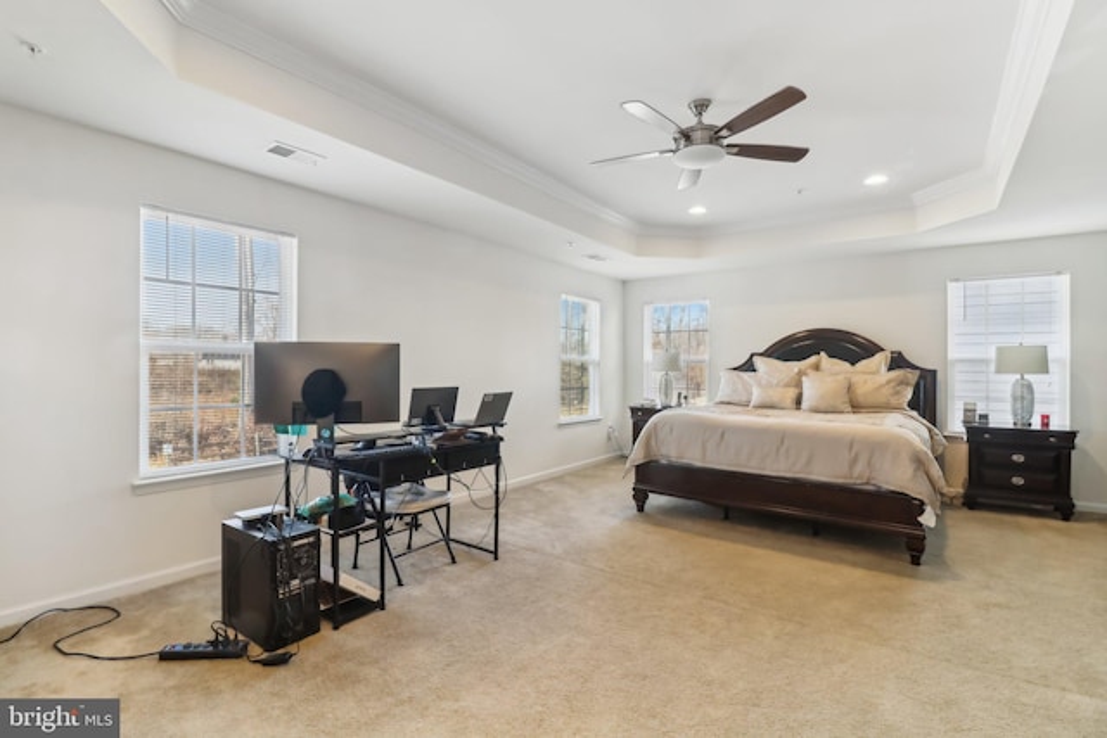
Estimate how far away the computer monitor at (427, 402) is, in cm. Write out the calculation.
Edges: (409, 405), (456, 405)
True span ≈ 29.3 cm
Apparent span = 456 − 409 = 47 px
Focal length ≈ 540 px
Distance = focal length × true span ÷ apparent span = 540 × 29.3 ÷ 47 = 336.6 cm
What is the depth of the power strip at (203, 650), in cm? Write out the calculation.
Edges: (157, 652), (248, 648)
True span ≈ 37.9 cm
Apparent span = √((248 − 157)² + (652 − 648)²) = 91 px
Distance = focal length × true span ÷ apparent span = 540 × 37.9 ÷ 91 = 224.9 cm
